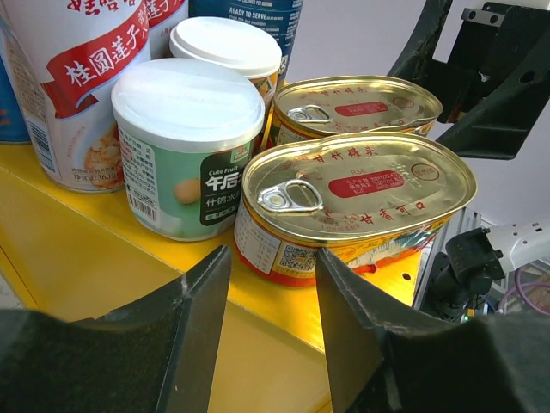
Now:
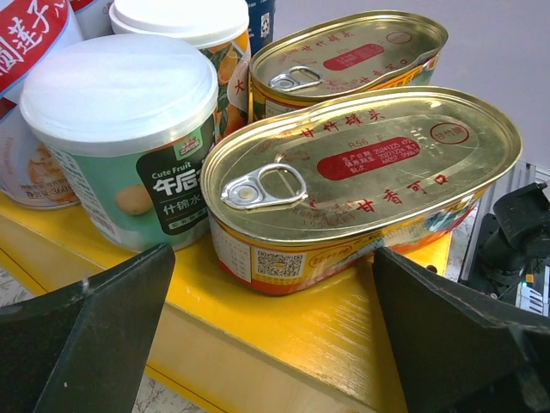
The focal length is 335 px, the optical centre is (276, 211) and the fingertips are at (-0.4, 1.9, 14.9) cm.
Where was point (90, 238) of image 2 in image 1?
[127, 223]
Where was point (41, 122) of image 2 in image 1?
[135, 119]
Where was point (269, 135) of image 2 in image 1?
[291, 156]
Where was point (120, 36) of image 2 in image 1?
[186, 60]
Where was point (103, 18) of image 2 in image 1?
[159, 40]
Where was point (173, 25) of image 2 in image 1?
[227, 57]
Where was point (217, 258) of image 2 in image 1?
[239, 252]
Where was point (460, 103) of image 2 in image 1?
[433, 150]
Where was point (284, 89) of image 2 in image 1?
[298, 119]
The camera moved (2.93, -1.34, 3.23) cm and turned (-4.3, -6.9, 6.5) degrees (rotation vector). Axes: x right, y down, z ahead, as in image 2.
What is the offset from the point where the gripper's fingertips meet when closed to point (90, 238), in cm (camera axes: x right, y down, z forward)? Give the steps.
Match in image 1: (127, 223)
Lens distortion: small
With the camera's turn undone = (127, 223) rotated by (4.3, 6.9, -6.5) degrees = (174, 212)
Parallax in x = 174 − 90 = 84 px
Pixels from centre = 174 − 276 = -102 px
Depth = (focal length × move right − pixels from centre × move ahead) / parallax = (335 × 2.93 − (-102) × 3.23) / 84 = (981.55 − (-329.46)) / 84 = 1311.01 / 84 = 15.6 cm
Right of the camera = (x − centre x) × depth / focal length = (90 − 276) × 15.6 / 335 = -8.7 cm
Down from the camera = (y − centre y) × depth / focal length = (238 − 211) × 15.6 / 335 = 1.3 cm
From the fingertips = (right, down, depth) − fingertips = (-8.7, 1.3, 15.6) − (-0.4, 1.9, 14.9) = (-8.3, -0.6, 0.7) cm
If I closed now, would that point be between the fingertips? no
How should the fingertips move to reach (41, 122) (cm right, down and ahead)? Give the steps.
Match in image 1: (135, 119)
Lens distortion: small
With the camera's turn undone = (135, 119) rotated by (4.3, 6.9, -6.5) degrees = (167, 110)
Parallax in x = 167 − 41 = 126 px
Pixels from centre = 167 − 276 = -109 px
Depth = (focal length × move right − pixels from centre × move ahead) / parallax = (335 × 2.93 − (-109) × 3.23) / 126 = (981.55 − (-352.07)) / 126 = 1333.62 / 126 = 10.6 cm
Right of the camera ≈ -7.6 cm
Down from the camera ≈ -2.8 cm
From the fingertips = (right, down, depth) − fingertips = (-7.6, -2.8, 10.6) − (-0.4, 1.9, 14.9) = (-7.2, -4.7, -4.3) cm
If I closed now, would that point be between the fingertips? no
